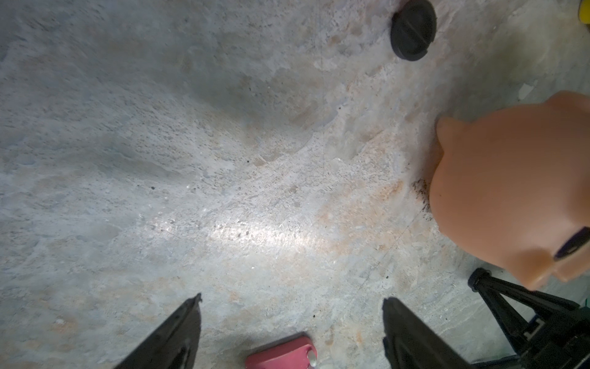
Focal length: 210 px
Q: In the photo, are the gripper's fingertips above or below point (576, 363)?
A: In the photo, the gripper's fingertips are above point (576, 363).
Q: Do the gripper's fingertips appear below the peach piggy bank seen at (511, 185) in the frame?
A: Yes.
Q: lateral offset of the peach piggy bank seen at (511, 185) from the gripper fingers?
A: Around 14.2cm to the right.
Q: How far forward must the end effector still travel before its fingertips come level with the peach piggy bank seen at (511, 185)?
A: Close to 5.6cm.
